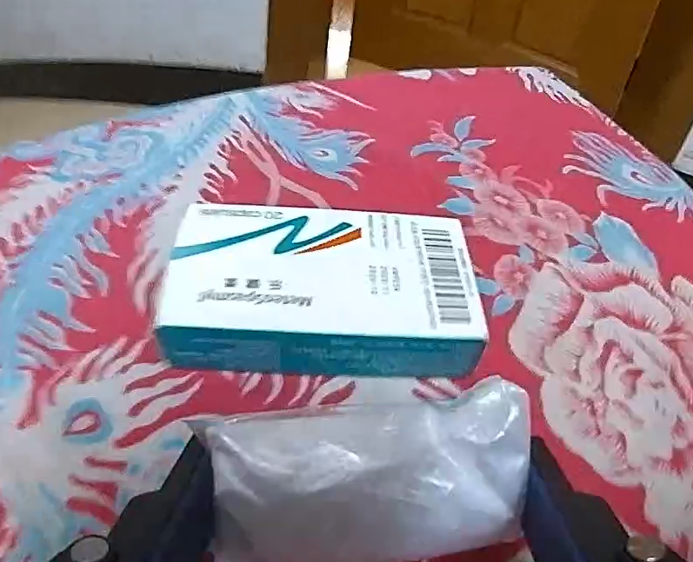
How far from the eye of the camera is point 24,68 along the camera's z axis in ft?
3.992

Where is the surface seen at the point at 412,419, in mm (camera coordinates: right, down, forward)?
(14, 29, 109)

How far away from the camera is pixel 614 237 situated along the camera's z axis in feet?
0.683

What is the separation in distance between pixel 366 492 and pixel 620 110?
4.746 ft

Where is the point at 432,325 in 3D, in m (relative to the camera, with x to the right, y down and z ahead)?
(0.023, 0.012, 0.140)

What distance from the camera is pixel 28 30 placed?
44.57 inches

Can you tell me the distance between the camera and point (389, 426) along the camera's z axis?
0.353 feet

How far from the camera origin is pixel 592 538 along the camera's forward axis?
0.075 metres

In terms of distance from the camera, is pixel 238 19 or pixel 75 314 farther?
pixel 238 19

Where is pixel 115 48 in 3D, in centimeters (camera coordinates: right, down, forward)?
(-58.5, -59.0, 116.6)

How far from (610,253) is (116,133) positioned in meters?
0.222

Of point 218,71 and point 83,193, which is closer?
point 83,193

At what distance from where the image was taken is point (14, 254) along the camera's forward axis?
16.7 centimetres

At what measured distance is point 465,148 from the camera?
239mm

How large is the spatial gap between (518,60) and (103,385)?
4.731 ft

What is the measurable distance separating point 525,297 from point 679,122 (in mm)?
1174

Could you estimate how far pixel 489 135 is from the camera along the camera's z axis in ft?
0.825

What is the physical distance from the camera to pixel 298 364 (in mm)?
144

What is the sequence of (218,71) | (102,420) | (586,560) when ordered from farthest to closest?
(218,71) > (102,420) > (586,560)

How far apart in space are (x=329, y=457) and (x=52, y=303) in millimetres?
110

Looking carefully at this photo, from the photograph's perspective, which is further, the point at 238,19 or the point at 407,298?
the point at 238,19

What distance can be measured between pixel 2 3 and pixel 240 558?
61.01 inches

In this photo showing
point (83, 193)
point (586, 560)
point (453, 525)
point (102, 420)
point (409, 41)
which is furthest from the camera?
point (409, 41)
